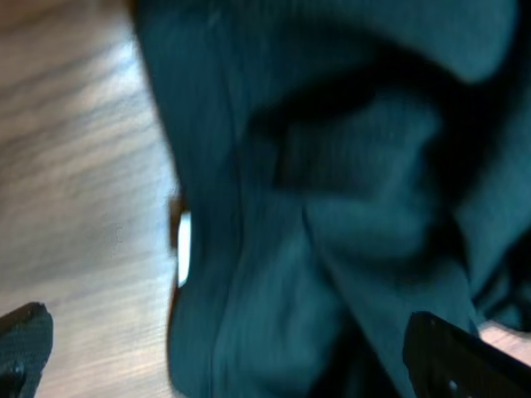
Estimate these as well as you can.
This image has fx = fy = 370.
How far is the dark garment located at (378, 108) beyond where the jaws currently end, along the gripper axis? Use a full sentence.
The approach-axis offset between the TCP and the dark garment is 3.5cm.
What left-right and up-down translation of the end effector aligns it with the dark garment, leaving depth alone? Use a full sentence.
Along its own axes, the gripper should go toward the dark garment by 4.3cm to the right and 4.7cm up.
